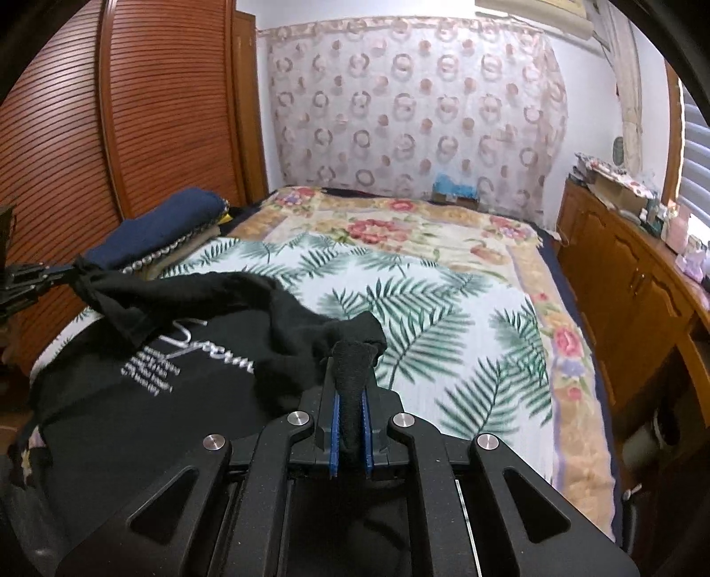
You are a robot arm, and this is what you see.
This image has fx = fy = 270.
> what is distance of the floral blanket seen at [400, 222] to the camera
Measure in centimeters. Number only.
117.7
> How far does the surface at [542, 114] lie from the point of view of this shot in centimeters? Number only.
119.6
> From the camera, how far is the palm-leaf sheet seen at [422, 311] in centimeters? Number only.
30.3
> If you measured straight from the surface at [412, 307] to the palm-leaf sheet seen at [422, 311] with a ruler, what would you get in centimeters? Number only.
1.3
> What distance is the surface at [559, 311] from the camera at in centimeters? Number only.
66.4
> Is the surface at [143, 243] nearer the camera than the surface at [171, 104], or is it the reverse?
surface at [143, 243]
> Need to know how much deeper the surface at [239, 223] is than the surface at [354, 461]. Measure in centimeters. Number only.
102.7
> The surface at [412, 307] — depth in centimeters? Number only.
30.9
